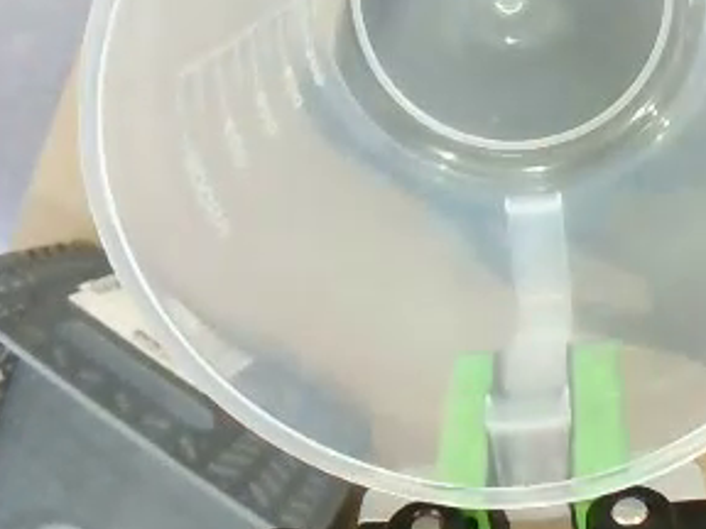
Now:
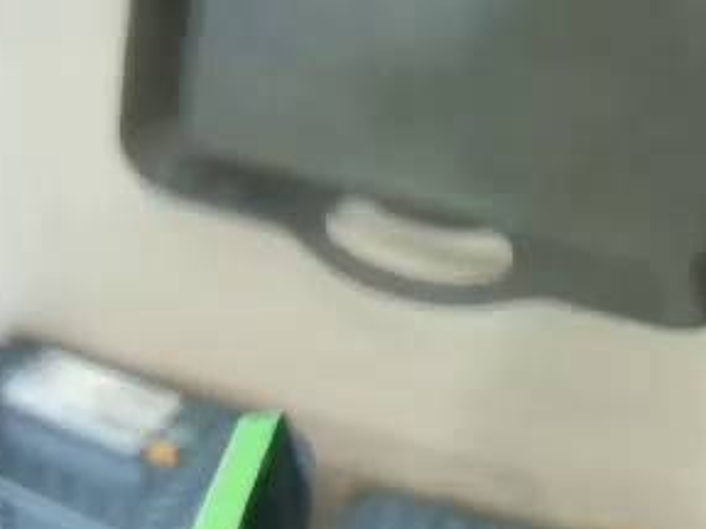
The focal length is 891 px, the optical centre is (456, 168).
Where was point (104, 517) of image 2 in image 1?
[178, 455]
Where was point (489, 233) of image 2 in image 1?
[640, 281]
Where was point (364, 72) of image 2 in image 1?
hidden
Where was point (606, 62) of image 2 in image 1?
out of view
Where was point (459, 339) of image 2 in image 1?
hidden
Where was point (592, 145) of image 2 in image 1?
out of view
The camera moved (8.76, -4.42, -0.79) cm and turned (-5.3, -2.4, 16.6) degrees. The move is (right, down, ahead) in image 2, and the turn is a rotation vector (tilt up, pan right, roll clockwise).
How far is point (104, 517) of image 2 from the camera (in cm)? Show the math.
Same point in image 1: (178, 455)
Lens distortion: too large to triangulate
Depth by eye ≈ 33.5 cm
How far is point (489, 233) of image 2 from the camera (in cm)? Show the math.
Same point in image 1: (640, 281)
Lens distortion: small
With the camera's turn undone = (640, 281) rotated by (5.3, 2.4, -16.6) degrees = (691, 137)
Disparity in x = 691 − 489 = 202 px
Pixels from centre = 691 − 456 = 235 px
Depth = (focal length × move right − pixels from centre × move ahead) / disparity = (891 × 8.76 − 235 × (-0.79)) / 202 = (7805.16 − (-185.65)) / 202 = 7990.81 / 202 = 39.6 cm
